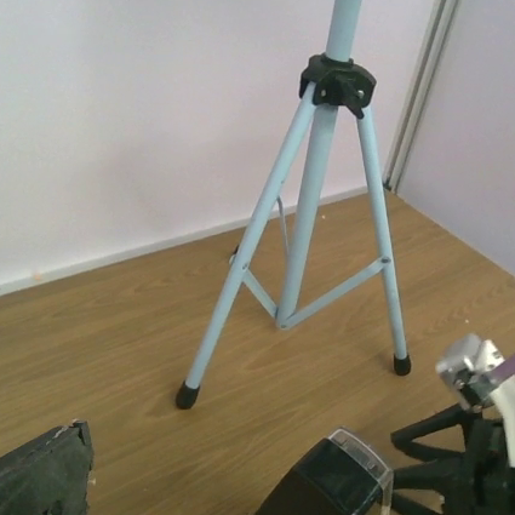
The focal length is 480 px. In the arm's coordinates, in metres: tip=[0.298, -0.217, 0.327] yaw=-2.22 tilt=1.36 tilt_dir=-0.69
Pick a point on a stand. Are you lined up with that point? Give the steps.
Stand: pixel (335, 83)
Where the gripper would land if lowered straight down: below the image
Error right in the image ~ 0.022 m
Error up in the image ~ 0.308 m
Image right, in the arm's axes = (cos(yaw), sin(yaw)) = (cos(-2.22), sin(-2.22)) = (-0.605, -0.797)
Image up, in the arm's axes = (-sin(yaw), cos(yaw)) = (0.797, -0.605)
Move = error right * image right + error up * image up = 0.022 * (-0.605, -0.797) + 0.308 * (0.797, -0.605) = (0.232, -0.204) m
Target = tip + move = (0.298, -0.217) + (0.232, -0.204) = (0.530, -0.421) m
Length of the move = sqrt(0.232**2 + (-0.204)**2) = 0.309 m
Lined up (within 0.02 m)? 0.309 >= 0.02, so no
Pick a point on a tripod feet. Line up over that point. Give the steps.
Tripod feet: pixel (186, 398)
Where the gripper would land if lowered straight down: below the image
Error right in the image ~ -0.064 m
Error up in the image ~ 0.231 m
Image right, in the arm's axes = (cos(yaw), sin(yaw)) = (cos(-2.22), sin(-2.22)) = (-0.605, -0.797)
Image up, in the arm's axes = (-sin(yaw), cos(yaw)) = (0.797, -0.605)
Move = error right * image right + error up * image up = -0.064 * (-0.605, -0.797) + 0.231 * (0.797, -0.605) = (0.223, -0.089) m
Target = tip + move = (0.298, -0.217) + (0.223, -0.089) = (0.521, -0.306) m
Length of the move = sqrt(0.223**2 + (-0.089)**2) = 0.240 m
Lined up before moving (within 0.02 m)? 0.240 >= 0.02, so no
